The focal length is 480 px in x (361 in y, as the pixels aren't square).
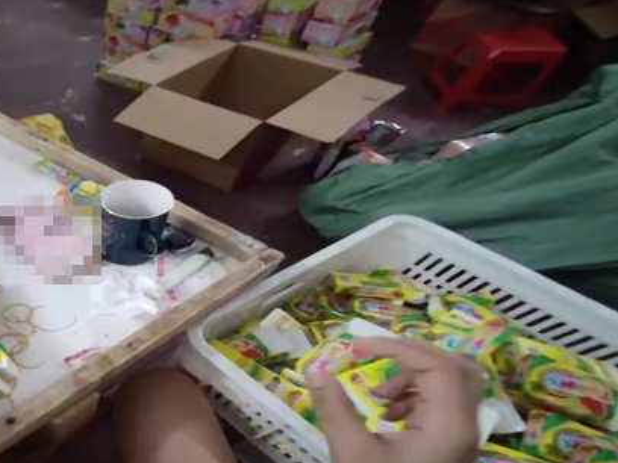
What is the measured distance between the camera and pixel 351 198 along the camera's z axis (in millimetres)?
1517

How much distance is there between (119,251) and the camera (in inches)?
20.15

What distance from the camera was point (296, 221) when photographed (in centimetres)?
176.2

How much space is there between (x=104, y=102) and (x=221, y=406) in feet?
5.706

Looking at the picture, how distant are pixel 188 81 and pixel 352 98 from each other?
461 millimetres

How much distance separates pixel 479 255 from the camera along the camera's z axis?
0.789m

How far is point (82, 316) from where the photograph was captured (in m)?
0.449

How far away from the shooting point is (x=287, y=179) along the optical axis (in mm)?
1855

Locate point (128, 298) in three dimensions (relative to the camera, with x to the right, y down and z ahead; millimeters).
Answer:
(-160, 82, 475)

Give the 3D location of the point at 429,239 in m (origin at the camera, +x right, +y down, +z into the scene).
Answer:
(0.141, 0.020, 0.808)

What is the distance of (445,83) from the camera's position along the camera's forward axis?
2467 millimetres

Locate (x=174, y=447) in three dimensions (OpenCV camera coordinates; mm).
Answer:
(-105, 270, 438)

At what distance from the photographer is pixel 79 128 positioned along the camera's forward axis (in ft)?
5.481

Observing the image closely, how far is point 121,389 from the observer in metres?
0.529

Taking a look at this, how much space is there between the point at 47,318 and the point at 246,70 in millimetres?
1680
